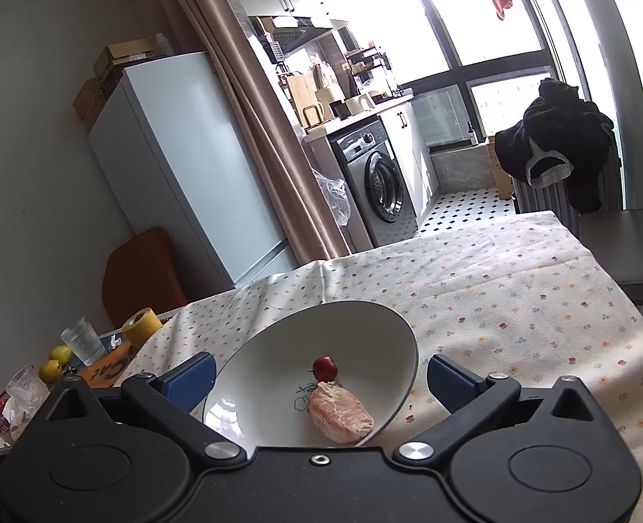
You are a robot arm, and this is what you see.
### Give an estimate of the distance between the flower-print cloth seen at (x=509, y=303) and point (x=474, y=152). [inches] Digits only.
96.1

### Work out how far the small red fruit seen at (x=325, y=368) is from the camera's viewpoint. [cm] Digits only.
29.1

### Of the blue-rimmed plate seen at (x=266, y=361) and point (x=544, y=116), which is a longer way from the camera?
point (x=544, y=116)

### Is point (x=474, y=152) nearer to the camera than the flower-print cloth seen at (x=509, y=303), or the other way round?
flower-print cloth seen at (x=509, y=303)

